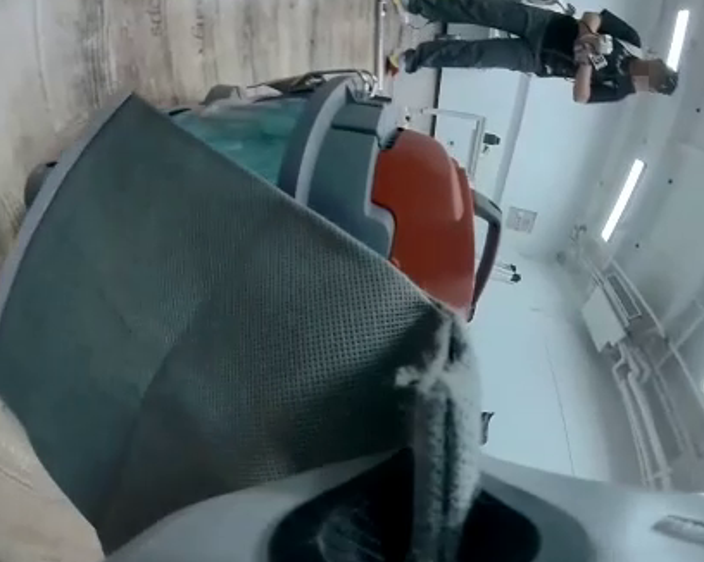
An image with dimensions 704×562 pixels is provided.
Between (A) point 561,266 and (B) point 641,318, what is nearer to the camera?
(B) point 641,318

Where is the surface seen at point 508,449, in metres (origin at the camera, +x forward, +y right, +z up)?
(1.848, 1.445, -1.607)

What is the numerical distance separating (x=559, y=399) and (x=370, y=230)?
338.3 centimetres

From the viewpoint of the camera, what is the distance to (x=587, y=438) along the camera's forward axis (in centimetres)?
171.4

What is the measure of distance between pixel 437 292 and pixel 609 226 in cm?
445.5

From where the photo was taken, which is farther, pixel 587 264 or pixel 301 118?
pixel 587 264

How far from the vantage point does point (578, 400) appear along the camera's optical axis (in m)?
2.098

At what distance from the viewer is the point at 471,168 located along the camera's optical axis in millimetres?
3071

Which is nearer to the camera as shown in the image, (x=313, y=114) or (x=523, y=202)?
(x=313, y=114)

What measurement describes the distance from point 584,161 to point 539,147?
2.883 feet

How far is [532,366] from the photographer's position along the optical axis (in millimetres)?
2597

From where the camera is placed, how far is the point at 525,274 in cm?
423.5

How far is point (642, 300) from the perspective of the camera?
6.202 feet

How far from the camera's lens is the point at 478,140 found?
2.832 metres

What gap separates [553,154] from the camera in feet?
11.708

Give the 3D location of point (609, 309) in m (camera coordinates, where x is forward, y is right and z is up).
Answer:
(2.403, 3.414, -0.263)

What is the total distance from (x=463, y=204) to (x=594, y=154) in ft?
18.101

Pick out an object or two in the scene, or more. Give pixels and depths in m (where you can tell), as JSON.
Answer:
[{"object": "bag", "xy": [197, 352]}, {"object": "vacuum", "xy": [432, 216], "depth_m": 0.170}]
